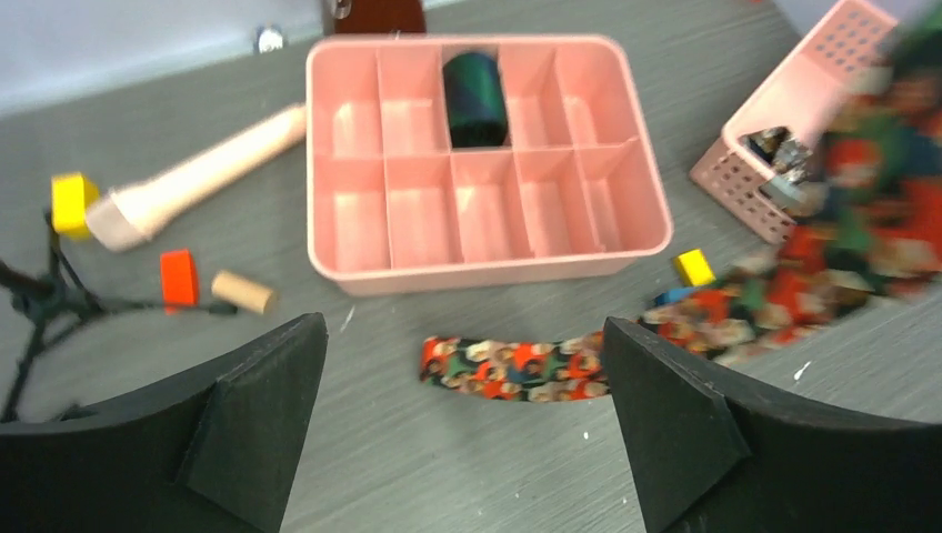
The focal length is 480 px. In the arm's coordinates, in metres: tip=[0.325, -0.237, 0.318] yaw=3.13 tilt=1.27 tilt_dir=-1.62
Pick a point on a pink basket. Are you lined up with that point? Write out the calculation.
Pink basket: pixel (437, 217)
Where the gripper would land, going straight down: (428, 419)
Gap right in the picture ≈ 0.002 m
Gap up in the picture ≈ 0.194 m
Picture right, in the arm's axes = (cos(yaw), sin(yaw)) = (cos(3.13), sin(3.13)) = (-1.000, 0.012)
Picture up, in the arm's axes = (-sin(yaw), cos(yaw)) = (-0.012, -1.000)
Move = gap right · picture right + gap up · picture up = 0.002 · (-1.000, 0.012) + 0.194 · (-0.012, -1.000) = (-0.004, -0.194) m
Target = tip + move = (0.325, -0.237) + (-0.004, -0.194) = (0.321, -0.431) m
Distance to move = √((-0.004)² + (-0.194)²) = 0.194 m
Lined up (within 0.02 m)? 0.194 ≥ 0.02, so no
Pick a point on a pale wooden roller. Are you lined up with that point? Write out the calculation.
Pale wooden roller: pixel (233, 289)
Where the gripper would land, going straight down: (428, 419)
Gap right in the picture ≈ -0.174 m
Gap up in the picture ≈ 0.105 m
Picture right, in the arm's axes = (cos(yaw), sin(yaw)) = (cos(3.13), sin(3.13)) = (-1.000, 0.012)
Picture up, in the arm's axes = (-sin(yaw), cos(yaw)) = (-0.012, -1.000)
Move = gap right · picture right + gap up · picture up = -0.174 · (-1.000, 0.012) + 0.105 · (-0.012, -1.000) = (0.173, -0.107) m
Target = tip + move = (0.325, -0.237) + (0.173, -0.107) = (0.498, -0.344) m
Distance to move = √(0.173² + (-0.107)²) = 0.203 m
Lined up (within 0.02 m)? 0.203 ≥ 0.02, so no
